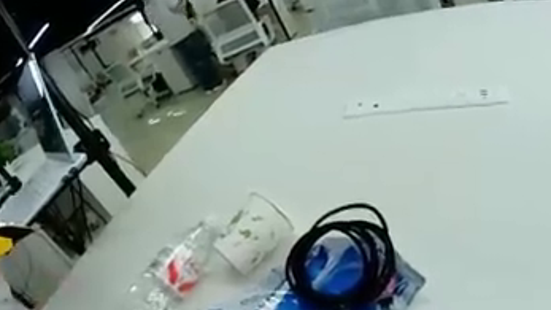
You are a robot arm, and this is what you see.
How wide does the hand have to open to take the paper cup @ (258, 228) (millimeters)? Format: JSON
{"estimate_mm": 58}
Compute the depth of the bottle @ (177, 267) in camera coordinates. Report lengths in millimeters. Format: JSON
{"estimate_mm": 402}
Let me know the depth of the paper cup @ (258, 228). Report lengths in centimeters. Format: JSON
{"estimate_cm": 37.2}
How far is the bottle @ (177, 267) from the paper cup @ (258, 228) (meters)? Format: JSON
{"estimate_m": 0.114}
